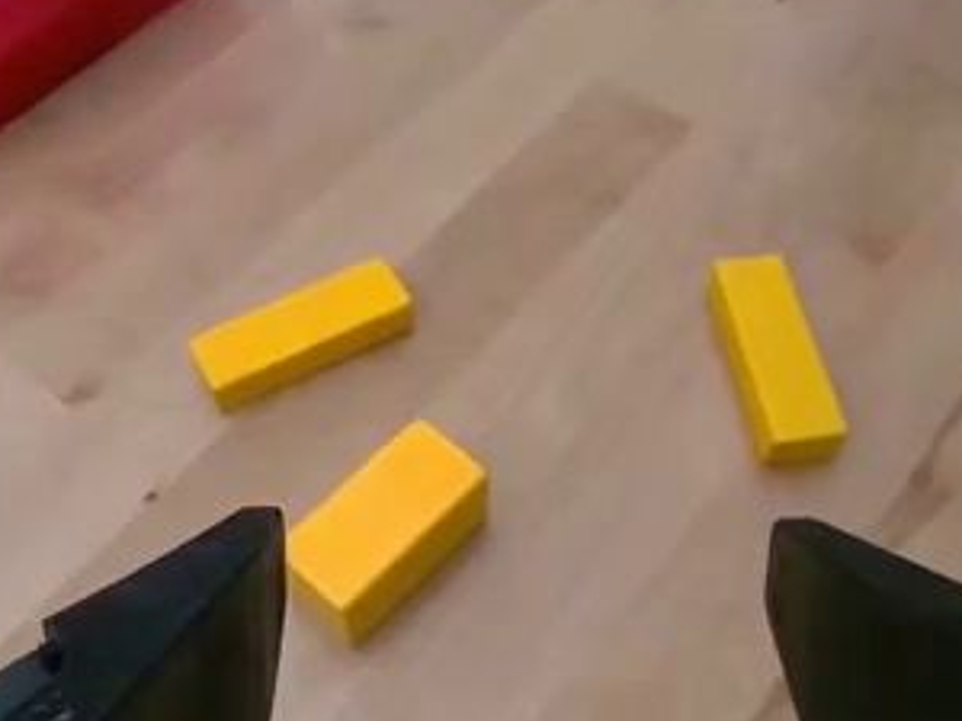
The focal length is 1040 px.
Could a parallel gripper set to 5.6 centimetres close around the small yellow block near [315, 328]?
yes

